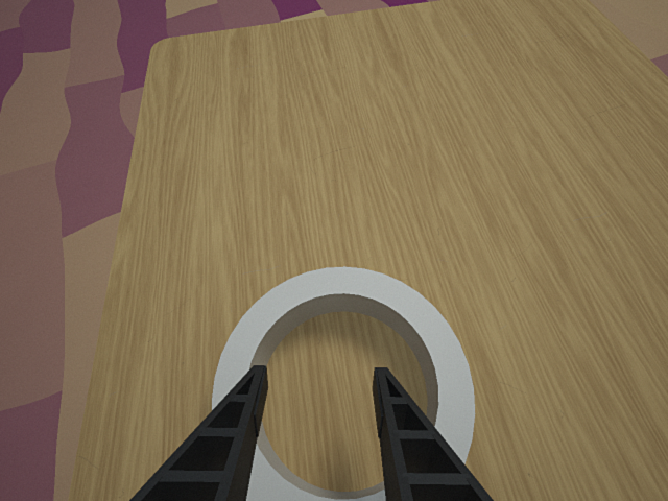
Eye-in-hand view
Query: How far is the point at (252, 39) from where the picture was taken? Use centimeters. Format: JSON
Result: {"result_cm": 30}
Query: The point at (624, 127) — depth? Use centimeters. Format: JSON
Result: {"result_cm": 23}
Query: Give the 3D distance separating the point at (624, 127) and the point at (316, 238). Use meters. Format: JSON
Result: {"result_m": 0.22}
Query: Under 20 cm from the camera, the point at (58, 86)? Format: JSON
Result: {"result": false}
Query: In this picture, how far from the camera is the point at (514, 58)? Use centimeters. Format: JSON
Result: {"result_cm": 27}
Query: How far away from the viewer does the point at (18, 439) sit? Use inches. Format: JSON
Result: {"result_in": 6}
